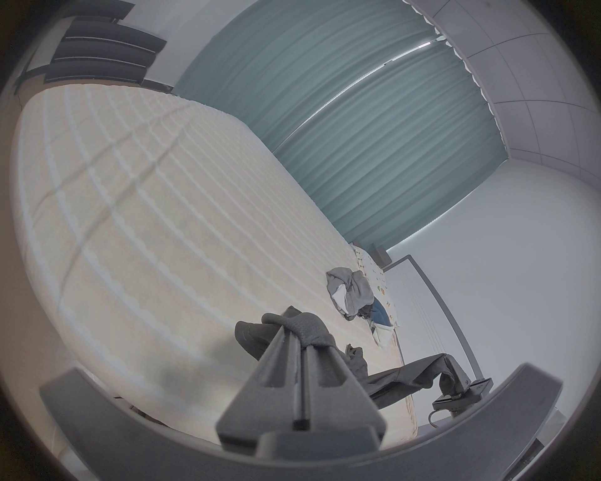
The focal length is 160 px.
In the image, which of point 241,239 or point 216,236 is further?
point 241,239

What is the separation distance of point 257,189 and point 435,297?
1389 millimetres

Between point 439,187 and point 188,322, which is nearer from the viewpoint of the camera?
point 188,322

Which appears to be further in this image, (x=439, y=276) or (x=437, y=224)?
(x=437, y=224)

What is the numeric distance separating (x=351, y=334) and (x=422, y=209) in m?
1.711

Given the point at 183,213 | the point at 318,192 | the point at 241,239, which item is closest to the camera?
the point at 183,213

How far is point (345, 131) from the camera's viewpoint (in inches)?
52.56

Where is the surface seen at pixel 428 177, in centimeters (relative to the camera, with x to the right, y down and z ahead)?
(137.5, -67.1, 137.8)

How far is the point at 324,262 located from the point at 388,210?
1294 mm

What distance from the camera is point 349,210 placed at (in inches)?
66.73

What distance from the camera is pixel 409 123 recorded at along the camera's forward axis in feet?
3.848

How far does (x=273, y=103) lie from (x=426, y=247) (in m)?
2.097

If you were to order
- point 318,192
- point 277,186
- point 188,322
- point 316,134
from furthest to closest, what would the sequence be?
point 318,192 → point 316,134 → point 277,186 → point 188,322

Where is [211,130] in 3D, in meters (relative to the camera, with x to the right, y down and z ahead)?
(-0.402, -0.500, 0.596)

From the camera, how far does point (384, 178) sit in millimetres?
1477

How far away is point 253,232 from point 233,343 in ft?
0.972

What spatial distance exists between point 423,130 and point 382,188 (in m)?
0.765

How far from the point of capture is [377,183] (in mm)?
1513

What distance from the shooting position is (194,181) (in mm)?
368

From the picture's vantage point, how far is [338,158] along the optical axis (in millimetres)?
1463

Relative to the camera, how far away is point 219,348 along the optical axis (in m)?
0.212

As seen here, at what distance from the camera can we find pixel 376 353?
2.067 feet

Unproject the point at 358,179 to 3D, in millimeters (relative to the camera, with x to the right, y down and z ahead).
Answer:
(595, -614, 1527)
